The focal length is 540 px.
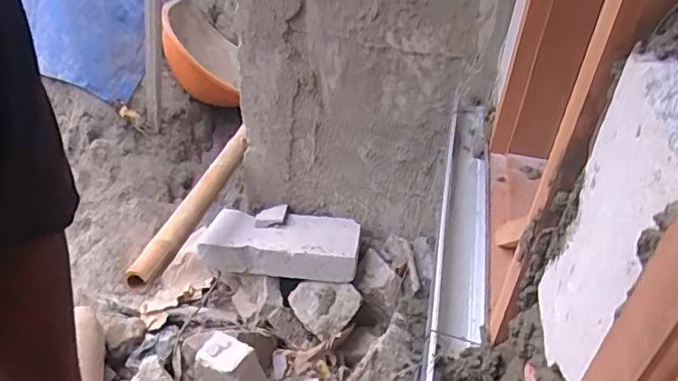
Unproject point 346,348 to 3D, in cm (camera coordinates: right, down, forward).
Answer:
(1.8, 37.4, 128.6)

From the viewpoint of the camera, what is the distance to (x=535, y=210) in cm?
51.9

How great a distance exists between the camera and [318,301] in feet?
4.160

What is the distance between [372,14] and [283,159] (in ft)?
1.415

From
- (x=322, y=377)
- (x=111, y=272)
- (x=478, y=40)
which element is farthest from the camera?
(x=111, y=272)

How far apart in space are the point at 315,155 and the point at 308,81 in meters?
0.198

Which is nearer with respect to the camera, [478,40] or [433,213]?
[478,40]

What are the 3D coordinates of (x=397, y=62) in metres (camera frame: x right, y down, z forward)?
(0.124, -0.269, 1.142)

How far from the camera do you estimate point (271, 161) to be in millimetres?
1366

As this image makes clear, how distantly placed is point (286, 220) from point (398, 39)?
53.4 cm

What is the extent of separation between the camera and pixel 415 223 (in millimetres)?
1394

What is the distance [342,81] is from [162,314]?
27.56 inches

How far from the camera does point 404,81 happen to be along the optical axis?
46.00 inches

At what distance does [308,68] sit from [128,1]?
64.2 centimetres

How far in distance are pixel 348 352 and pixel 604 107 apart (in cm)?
97.8

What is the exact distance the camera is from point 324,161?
1.325 metres

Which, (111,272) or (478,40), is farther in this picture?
(111,272)

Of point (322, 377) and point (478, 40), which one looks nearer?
point (478, 40)

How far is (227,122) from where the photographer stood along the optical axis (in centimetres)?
162.3

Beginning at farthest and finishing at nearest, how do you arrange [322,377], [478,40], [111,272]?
[111,272] > [322,377] > [478,40]

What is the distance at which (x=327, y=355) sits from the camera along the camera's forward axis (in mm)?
1255

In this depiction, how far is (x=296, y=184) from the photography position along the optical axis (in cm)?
138.8

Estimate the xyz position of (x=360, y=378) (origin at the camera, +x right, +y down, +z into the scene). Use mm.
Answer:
(47, 410, 1184)
